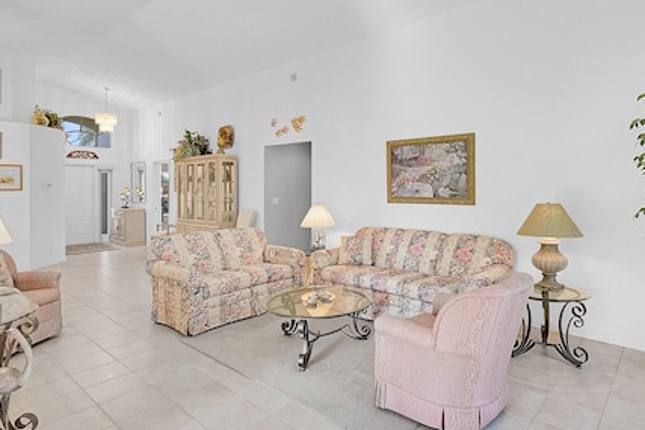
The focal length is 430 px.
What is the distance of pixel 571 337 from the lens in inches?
146

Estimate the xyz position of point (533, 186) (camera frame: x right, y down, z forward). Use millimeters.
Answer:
(2011, -274, 3876)

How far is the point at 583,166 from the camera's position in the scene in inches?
139

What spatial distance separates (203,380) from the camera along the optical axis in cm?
322

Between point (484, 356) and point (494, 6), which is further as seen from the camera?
point (494, 6)

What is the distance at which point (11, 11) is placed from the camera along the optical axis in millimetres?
5721

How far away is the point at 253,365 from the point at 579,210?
9.92ft

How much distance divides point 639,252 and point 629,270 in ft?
0.57

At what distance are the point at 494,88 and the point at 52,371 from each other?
4461 mm

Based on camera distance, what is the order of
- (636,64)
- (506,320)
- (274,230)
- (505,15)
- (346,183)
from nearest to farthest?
(506,320), (636,64), (505,15), (346,183), (274,230)

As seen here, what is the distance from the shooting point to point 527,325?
374 centimetres

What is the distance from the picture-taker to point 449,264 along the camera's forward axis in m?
4.25

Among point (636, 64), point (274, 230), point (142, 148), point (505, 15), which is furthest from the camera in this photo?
point (142, 148)

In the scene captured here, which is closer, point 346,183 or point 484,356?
point 484,356

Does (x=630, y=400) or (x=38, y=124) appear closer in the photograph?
(x=630, y=400)

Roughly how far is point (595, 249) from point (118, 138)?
35.6ft

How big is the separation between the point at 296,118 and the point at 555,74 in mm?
3681

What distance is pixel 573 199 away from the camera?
361 centimetres

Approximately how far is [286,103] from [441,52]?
278 cm

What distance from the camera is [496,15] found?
4.04 metres

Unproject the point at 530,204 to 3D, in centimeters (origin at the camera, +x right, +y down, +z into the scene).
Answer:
(199, -10, 391)

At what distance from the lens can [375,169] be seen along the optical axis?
209 inches

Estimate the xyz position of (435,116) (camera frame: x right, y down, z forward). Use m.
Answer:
(1.27, -1.10, 4.63)
